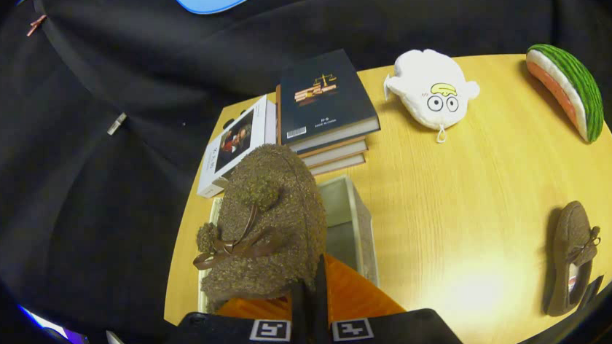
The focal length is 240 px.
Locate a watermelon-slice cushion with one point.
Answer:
(568, 90)

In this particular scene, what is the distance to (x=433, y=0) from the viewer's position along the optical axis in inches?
16.62

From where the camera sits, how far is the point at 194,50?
2.000 ft

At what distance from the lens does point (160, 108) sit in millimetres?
791

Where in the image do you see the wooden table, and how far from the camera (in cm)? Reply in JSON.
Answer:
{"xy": [481, 197], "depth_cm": 32.3}

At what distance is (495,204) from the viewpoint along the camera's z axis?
0.30 m

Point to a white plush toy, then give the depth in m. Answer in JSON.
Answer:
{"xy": [433, 90], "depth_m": 0.363}

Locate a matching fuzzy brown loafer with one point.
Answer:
(572, 254)

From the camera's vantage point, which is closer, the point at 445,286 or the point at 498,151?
the point at 445,286

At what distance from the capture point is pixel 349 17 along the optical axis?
52.1 centimetres

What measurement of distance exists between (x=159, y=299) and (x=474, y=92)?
4.176 ft

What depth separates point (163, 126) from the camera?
33.61 inches

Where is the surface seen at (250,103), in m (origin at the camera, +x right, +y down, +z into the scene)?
(-0.185, -0.261, 0.752)

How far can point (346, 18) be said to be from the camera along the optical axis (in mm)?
525

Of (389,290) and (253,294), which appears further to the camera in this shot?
(389,290)

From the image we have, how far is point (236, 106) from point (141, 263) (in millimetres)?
804

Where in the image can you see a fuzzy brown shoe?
(266, 224)

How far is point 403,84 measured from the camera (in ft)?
1.30

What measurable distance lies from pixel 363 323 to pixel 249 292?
5.9 centimetres

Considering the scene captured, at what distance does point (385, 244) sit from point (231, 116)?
2.137 feet

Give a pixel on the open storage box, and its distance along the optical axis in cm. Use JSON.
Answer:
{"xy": [358, 221], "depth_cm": 24.0}

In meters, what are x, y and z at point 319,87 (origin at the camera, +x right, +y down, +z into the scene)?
(0.026, -0.193, 0.447)

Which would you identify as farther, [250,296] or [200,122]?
[200,122]
